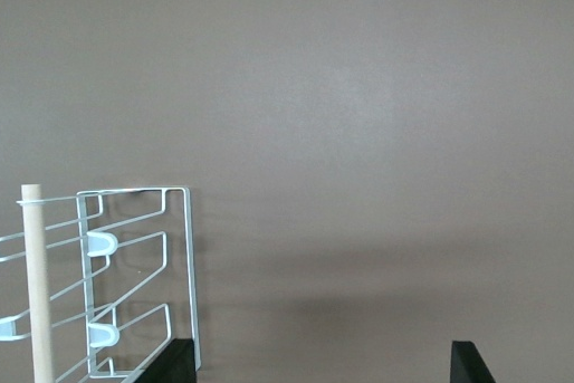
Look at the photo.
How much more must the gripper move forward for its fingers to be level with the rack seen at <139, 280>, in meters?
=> 0.349
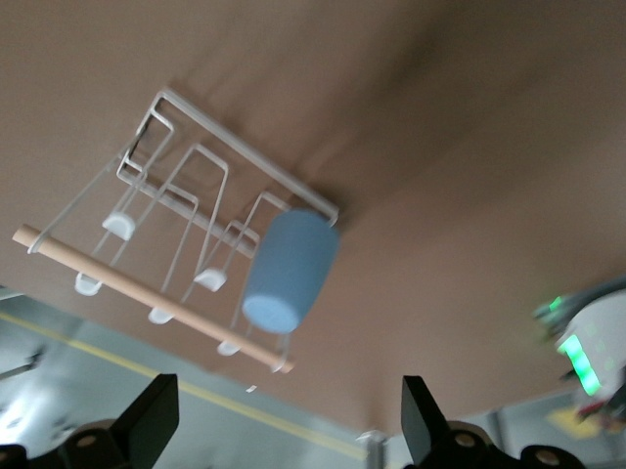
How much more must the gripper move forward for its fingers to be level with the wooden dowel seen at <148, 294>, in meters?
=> 0.144
